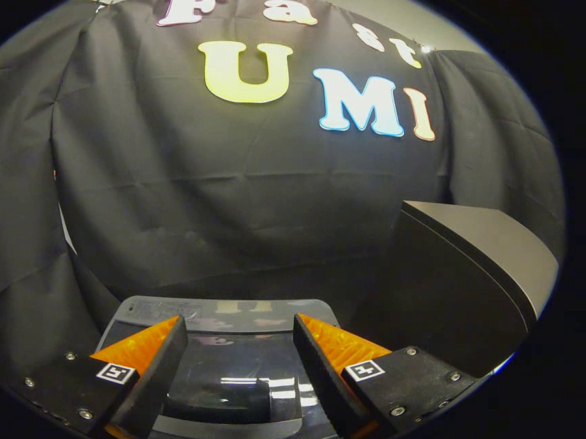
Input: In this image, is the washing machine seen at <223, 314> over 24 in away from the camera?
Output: No
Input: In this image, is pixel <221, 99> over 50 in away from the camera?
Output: No
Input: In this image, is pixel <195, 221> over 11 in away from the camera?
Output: Yes
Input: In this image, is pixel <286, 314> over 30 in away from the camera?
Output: No
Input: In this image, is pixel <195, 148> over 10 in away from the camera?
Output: Yes
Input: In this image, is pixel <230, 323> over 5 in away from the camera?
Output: Yes
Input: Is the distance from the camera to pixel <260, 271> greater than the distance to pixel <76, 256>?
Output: Yes
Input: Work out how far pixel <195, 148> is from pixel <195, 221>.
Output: 10 in
